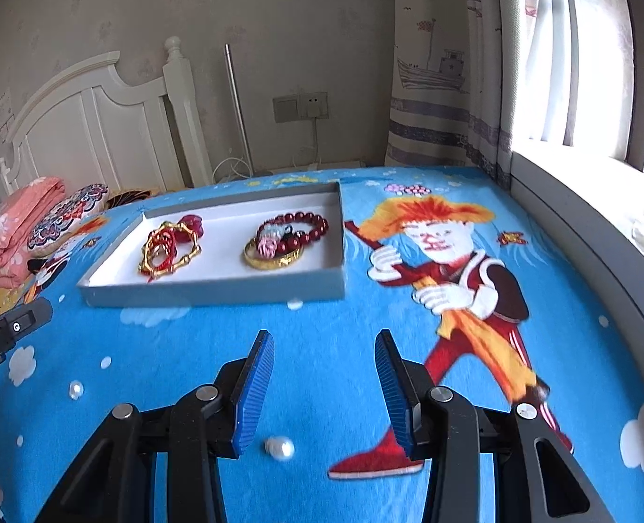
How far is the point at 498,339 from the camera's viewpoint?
0.177 metres

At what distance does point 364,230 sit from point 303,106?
28.43 inches

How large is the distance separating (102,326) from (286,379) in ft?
0.695

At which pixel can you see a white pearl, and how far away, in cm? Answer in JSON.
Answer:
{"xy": [279, 448], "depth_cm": 13.1}

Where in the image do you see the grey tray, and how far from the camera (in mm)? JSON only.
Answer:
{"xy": [210, 294], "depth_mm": 230}

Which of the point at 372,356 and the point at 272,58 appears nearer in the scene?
the point at 372,356

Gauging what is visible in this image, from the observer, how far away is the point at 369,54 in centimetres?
73.1

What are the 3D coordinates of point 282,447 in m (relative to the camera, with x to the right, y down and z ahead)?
(-0.021, 0.099, 0.131)

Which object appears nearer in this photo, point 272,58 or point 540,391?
point 540,391

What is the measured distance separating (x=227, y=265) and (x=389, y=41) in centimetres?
85.9

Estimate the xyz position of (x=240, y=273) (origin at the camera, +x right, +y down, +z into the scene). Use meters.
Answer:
(-0.077, 0.011, 0.270)

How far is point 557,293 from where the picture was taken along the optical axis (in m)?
0.198

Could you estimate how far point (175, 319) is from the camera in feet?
0.765

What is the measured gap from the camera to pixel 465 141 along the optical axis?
21.79 inches

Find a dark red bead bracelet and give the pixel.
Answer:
(297, 237)

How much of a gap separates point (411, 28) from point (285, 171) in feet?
1.994

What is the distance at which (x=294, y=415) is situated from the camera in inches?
6.18

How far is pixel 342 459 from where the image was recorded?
0.433 feet

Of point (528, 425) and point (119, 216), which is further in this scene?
point (119, 216)

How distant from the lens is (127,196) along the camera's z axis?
0.863 metres

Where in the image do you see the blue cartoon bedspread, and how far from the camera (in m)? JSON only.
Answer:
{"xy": [313, 334], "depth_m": 0.206}
